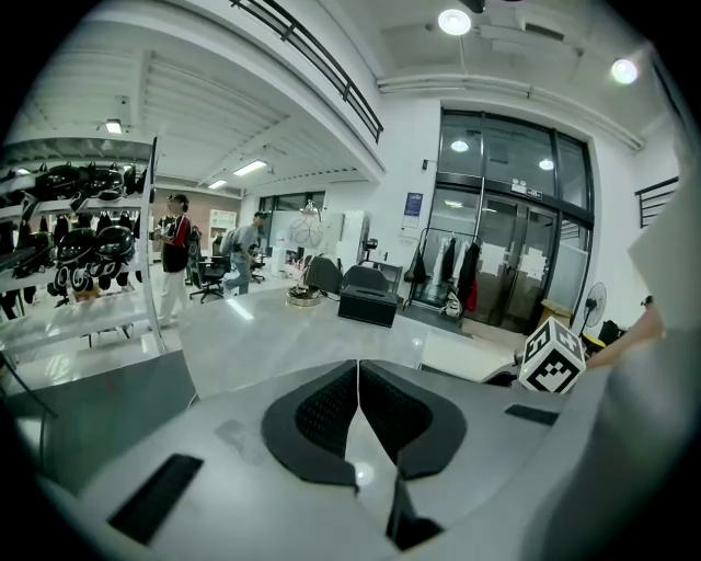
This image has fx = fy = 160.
Query: I'm checking: the spot at pixel [472, 196] further than 6 m from the camera?
(A) No (B) Yes
Result: A
Query: Camera-to-spot at pixel [218, 376] range?
(A) 0.63 m (B) 0.23 m (C) 0.38 m
Result: B
Query: How far back from the lens is the spot at pixel [496, 242]?
(A) 0.68 m (B) 1.28 m (C) 0.36 m (D) 2.40 m
Result: D
Query: Which of these is closer to the viewer: the spot at pixel [388, 170] or the spot at pixel [360, 161]?
(A) the spot at pixel [360, 161] (B) the spot at pixel [388, 170]
Result: A
Query: What distance separates the spot at pixel [408, 275] from the camera?
(A) 2.86 m (B) 5.78 m (C) 11.71 m
Result: A
Query: How far from the camera would you say the spot at pixel [369, 140] is?
(A) 0.49 m (B) 1.01 m (C) 2.12 m
Result: C
